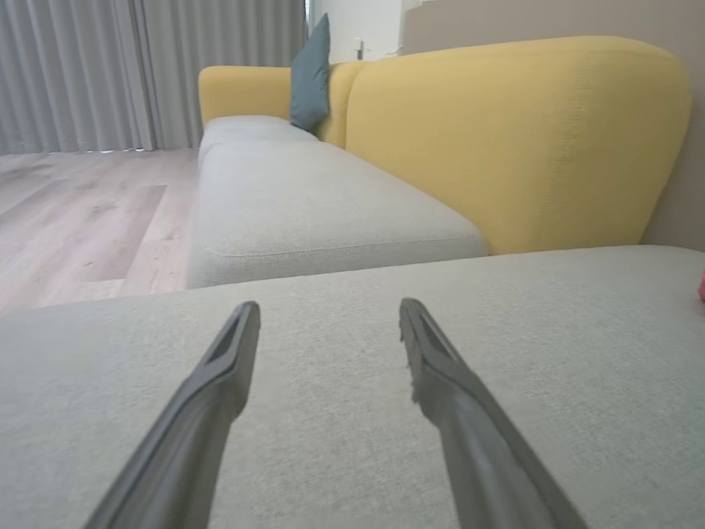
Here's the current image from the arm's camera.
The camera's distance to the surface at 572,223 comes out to 0.68m.
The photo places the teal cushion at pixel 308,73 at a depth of 1.76m.
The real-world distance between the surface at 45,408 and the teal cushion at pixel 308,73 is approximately 1.84m.
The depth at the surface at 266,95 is 2.56m.
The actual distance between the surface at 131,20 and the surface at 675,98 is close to 3.61m.
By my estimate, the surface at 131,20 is 2.79m from the camera.
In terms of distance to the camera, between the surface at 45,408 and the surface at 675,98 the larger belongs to the surface at 675,98.
